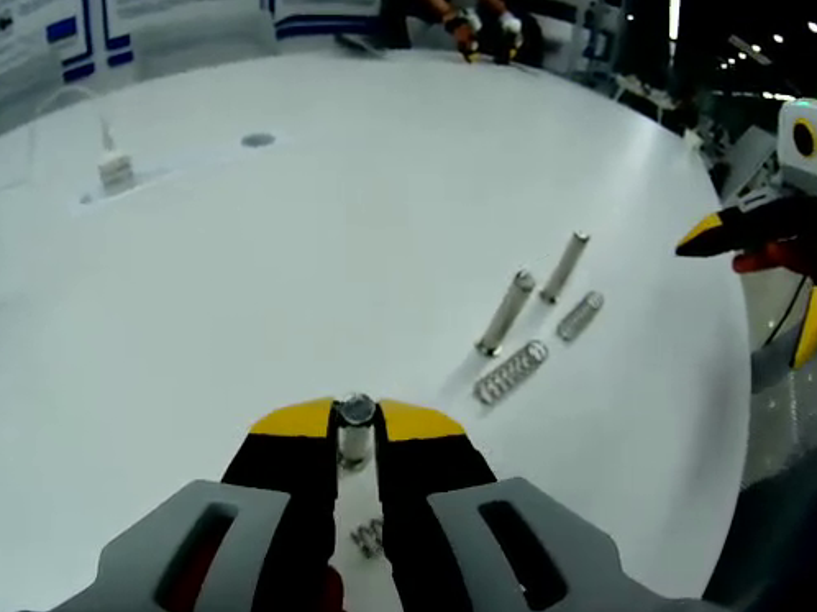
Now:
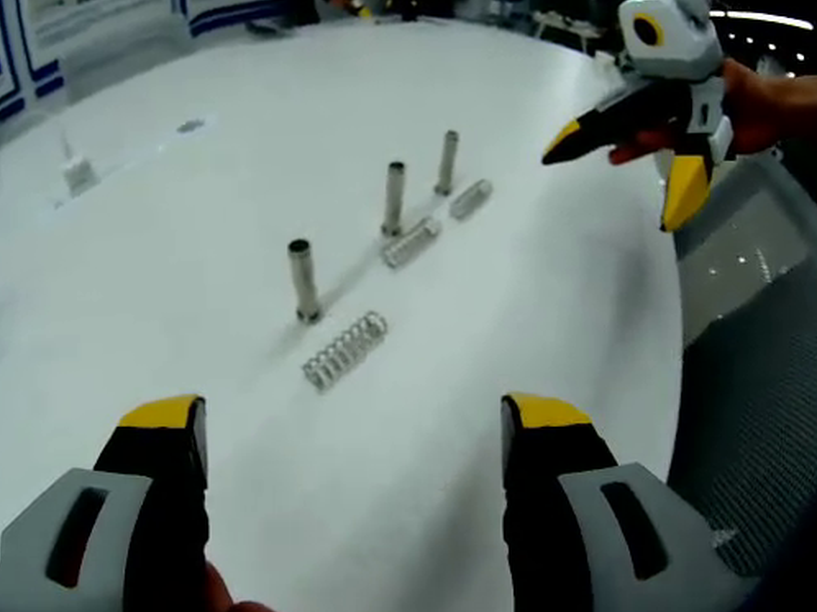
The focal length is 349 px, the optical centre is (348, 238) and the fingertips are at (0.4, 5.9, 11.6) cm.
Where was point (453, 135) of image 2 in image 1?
[580, 240]
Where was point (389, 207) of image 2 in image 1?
[495, 324]
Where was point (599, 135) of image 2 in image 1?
[734, 237]
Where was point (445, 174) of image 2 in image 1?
[558, 281]
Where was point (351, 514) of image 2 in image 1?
out of view
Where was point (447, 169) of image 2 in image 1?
[562, 276]
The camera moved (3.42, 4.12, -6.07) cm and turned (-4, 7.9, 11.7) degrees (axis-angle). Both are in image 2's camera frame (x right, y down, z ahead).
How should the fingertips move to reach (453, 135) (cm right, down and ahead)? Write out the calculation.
Match in image 1: (580, 240)
Lens distortion: too large to triangulate
Depth ≈ 26.5 cm
Right of the camera ≈ 8.5 cm
Down from the camera ≈ -8.3 cm
Offset = (right, down, depth) − fingertips = (8.5, -8.3, 26.5) − (0.4, 5.9, 11.6) = (8.1, -14.2, 14.9) cm
Would closing now pinch that exact spot? no
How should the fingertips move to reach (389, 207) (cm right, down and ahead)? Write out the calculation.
Match in image 1: (495, 324)
Lens distortion: too large to triangulate
Depth ≈ 24.5 cm
Right of the camera = (x − centre x) × depth ÷ focal length = (389 − 348) × 24.5 ÷ 349 = 2.9 cm
Down from the camera = (y − centre y) × depth ÷ focal length = (207 − 238) × 24.5 ÷ 349 = -2.2 cm
Offset = (right, down, depth) − fingertips = (2.9, -2.2, 24.5) − (0.4, 5.9, 11.6) = (2.5, -8.1, 12.9) cm
Would closing now pinch that exact spot? no
